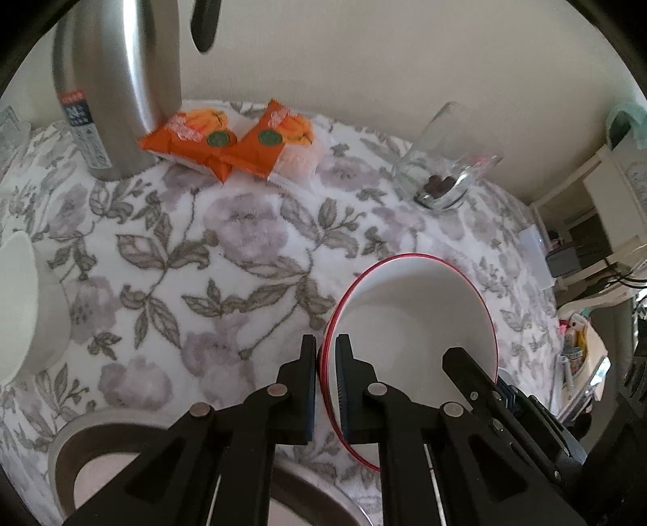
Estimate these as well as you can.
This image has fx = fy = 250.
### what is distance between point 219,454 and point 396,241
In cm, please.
21.8 cm.

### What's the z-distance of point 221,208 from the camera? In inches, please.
7.7 in.

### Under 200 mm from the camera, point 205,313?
Yep.

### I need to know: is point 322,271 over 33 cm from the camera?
Nope.

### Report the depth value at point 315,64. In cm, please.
22.7 cm.

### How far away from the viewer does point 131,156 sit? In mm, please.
160 mm.

